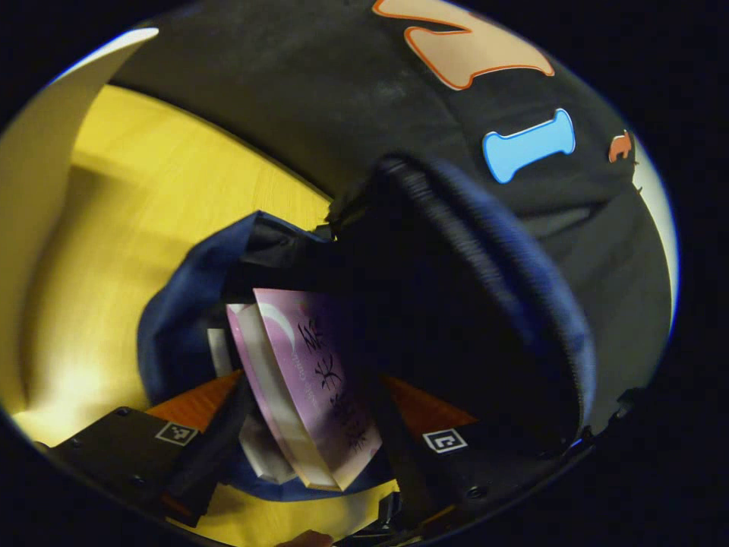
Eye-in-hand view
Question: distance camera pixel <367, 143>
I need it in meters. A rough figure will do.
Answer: 0.33 meters

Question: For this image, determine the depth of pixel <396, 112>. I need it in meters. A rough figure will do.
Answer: 0.28 meters

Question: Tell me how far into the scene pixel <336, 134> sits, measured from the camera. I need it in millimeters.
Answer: 316 millimeters

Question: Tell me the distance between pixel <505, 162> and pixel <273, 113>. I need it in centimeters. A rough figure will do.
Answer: 40 centimeters

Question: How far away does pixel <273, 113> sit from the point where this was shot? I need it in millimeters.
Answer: 266 millimeters

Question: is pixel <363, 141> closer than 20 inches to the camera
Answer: yes

